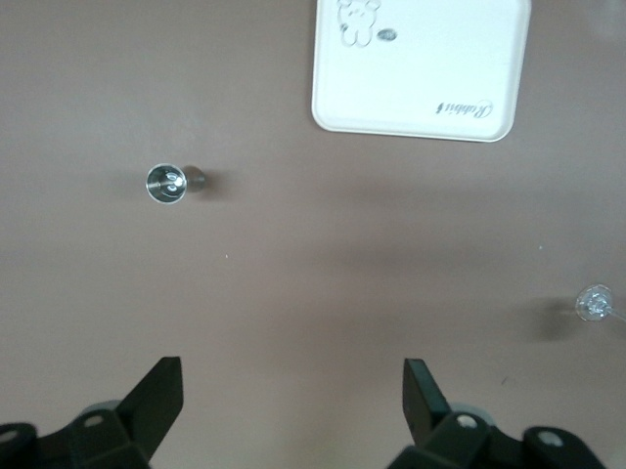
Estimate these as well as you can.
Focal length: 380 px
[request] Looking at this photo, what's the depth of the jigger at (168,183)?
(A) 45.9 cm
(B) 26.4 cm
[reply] A
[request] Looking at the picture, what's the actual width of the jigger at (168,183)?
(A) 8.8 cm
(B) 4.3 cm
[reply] B
